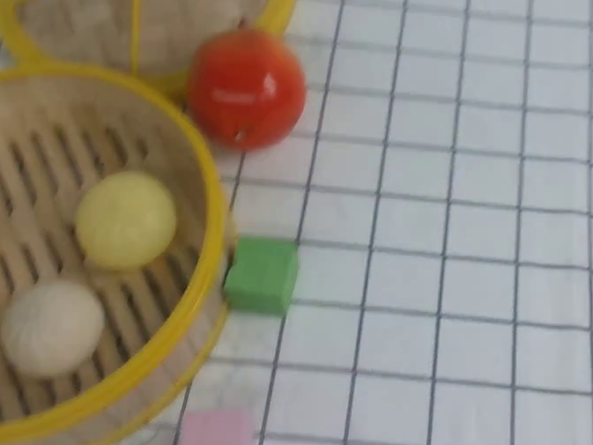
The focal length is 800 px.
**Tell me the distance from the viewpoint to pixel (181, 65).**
It's about 568 millimetres away.

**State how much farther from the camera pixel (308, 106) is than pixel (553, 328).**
Something like 95 millimetres.

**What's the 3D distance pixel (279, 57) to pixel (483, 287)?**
I'd say 197 millimetres.

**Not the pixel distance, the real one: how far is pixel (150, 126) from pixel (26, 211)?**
About 92 millimetres apart.

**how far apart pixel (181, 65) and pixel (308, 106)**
They're about 92 millimetres apart.

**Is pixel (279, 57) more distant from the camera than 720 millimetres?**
no

